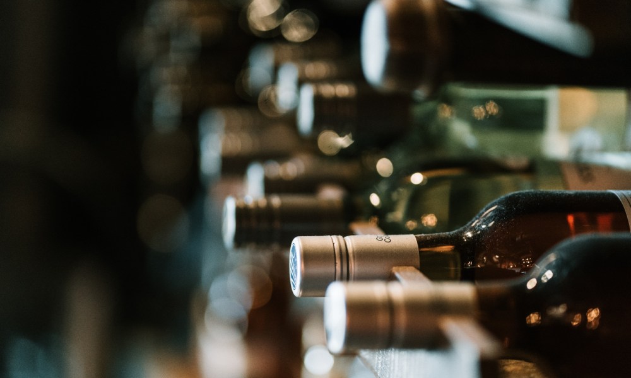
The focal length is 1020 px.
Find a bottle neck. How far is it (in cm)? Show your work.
Location: (440, 255)
Edges: (431, 234), (451, 279)
Apparent span = sqrt((451 - 431)^2 + (279 - 234)^2) = 49 px
Physical span ≈ 2.3 cm
Depth = focal length * physical span / apparent span = 1020 * 2.3 / 49 = 47.9 cm
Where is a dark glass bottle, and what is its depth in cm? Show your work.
Location: (377, 204)
Edges: (225, 227), (558, 176)
Apparent span = sqrt((558 - 225)^2 + (227 - 176)^2) = 337 px
Physical span ≈ 19.1 cm
Depth = focal length * physical span / apparent span = 1020 * 19.1 / 337 = 57.8 cm
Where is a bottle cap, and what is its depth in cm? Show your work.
Location: (392, 314)
Edges: (325, 321), (475, 302)
Apparent span = sqrt((475 - 325)^2 + (321 - 302)^2) = 151 px
Physical span ≈ 5.6 cm
Depth = focal length * physical span / apparent span = 1020 * 5.6 / 151 = 37.8 cm
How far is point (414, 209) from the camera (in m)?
0.58
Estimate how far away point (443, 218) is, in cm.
56.0
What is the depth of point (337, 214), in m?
0.56
